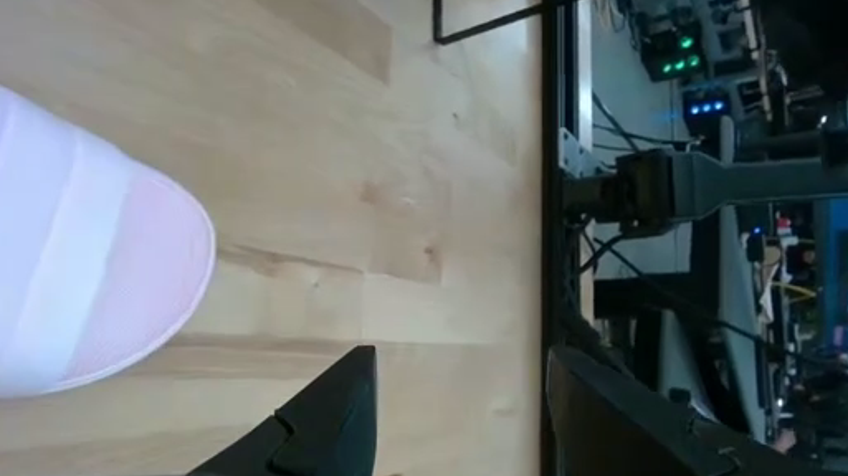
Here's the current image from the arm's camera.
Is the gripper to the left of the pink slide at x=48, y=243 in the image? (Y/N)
N.

